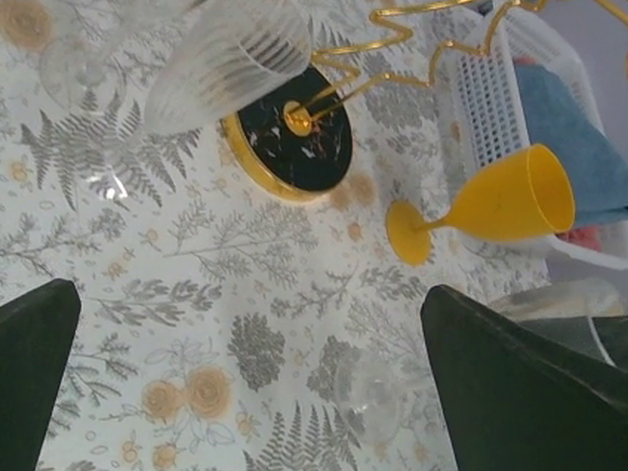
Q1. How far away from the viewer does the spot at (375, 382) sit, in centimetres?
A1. I'd say 56.6 cm.

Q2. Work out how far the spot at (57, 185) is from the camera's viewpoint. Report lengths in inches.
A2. 15.6 in, roughly.

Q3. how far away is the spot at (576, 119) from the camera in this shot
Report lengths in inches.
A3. Looks like 33.1 in.

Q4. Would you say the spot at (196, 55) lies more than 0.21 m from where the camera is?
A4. yes

